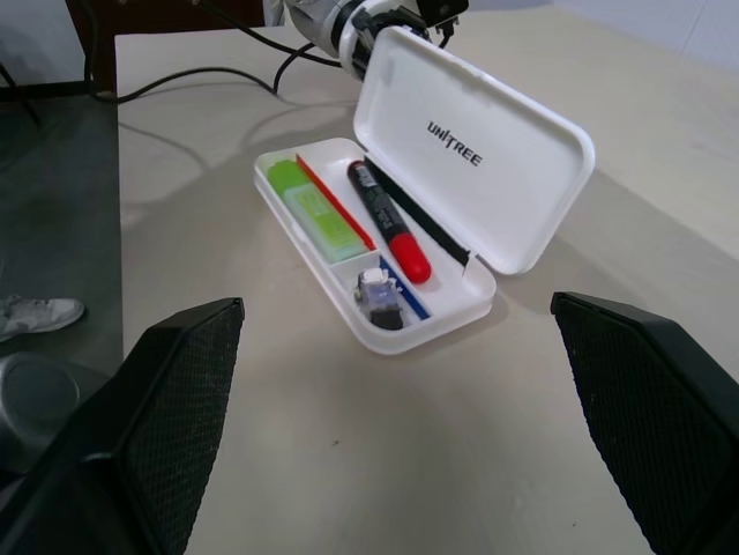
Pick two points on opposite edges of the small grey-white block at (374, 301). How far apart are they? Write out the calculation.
Actual size: about 2.3 cm
Opposite edges: (359, 306), (397, 295)
Apparent size = sqrt((397 - 359)^2 + (306 - 295)^2) = 40 px
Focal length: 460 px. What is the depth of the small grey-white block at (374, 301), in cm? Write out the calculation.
Depth = focal length * actual size / apparent size = 460 * 2.3 / 40 = 26.4 cm
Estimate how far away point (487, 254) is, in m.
0.291
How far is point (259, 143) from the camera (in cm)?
41.0
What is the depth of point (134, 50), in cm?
55.2
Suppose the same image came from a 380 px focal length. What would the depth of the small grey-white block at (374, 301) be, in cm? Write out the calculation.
Depth = focal length * actual size / apparent size = 380 * 2.3 / 40 = 21.8 cm
